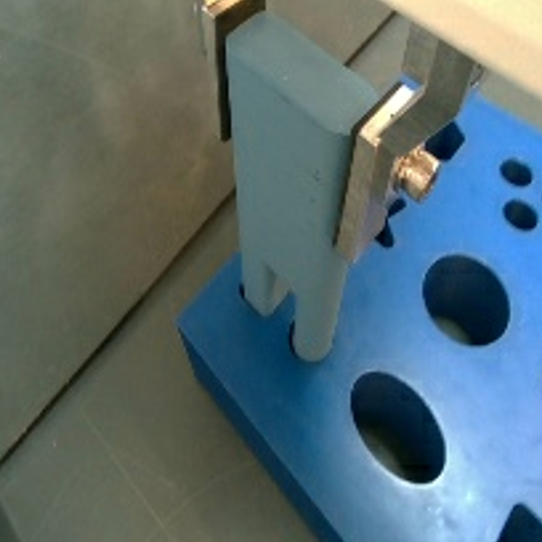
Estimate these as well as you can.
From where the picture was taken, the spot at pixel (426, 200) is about 24.7 cm away.
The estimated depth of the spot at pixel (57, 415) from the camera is 25.6 cm.
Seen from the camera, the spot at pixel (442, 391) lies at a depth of 19.6 cm.
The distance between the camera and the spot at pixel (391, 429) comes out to 23.0 cm.
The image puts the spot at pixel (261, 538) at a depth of 21.9 cm.
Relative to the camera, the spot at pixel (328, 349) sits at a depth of 20.2 cm.
